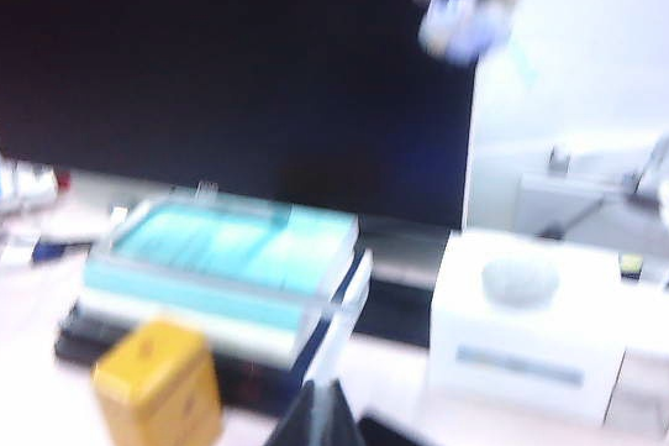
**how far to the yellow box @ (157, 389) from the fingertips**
Approx. 15.8 inches.

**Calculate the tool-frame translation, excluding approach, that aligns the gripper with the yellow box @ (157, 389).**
6.5 inches left; 11.5 inches down.

